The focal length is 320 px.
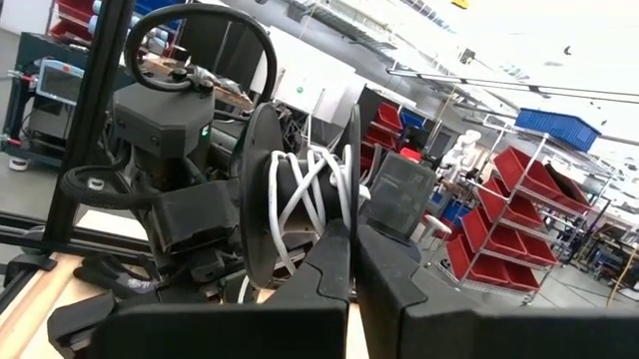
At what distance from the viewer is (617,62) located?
3.60m

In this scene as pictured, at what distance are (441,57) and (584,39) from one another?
177.3cm

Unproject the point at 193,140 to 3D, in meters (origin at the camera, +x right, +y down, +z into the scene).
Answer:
(-0.094, -0.030, 0.238)

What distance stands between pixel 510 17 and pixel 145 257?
4748 mm

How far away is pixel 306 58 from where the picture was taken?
15.446 feet

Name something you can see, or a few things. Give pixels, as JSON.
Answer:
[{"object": "small dark spool", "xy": [300, 207]}]

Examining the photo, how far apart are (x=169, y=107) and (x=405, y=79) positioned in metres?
5.91

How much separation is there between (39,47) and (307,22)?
3972mm

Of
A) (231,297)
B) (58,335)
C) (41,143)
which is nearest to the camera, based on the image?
(58,335)

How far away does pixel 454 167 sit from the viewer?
346.3 centimetres

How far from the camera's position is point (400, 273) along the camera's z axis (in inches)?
2.77

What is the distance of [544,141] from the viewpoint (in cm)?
275.9

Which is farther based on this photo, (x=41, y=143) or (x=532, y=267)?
(x=532, y=267)

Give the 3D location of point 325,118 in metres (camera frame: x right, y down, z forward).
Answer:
(0.077, -0.997, 5.119)

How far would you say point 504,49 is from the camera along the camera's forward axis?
14.921 ft

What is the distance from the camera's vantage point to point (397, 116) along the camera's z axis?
16.273 ft

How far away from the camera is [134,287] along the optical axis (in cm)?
59.0

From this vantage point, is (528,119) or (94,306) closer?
(94,306)
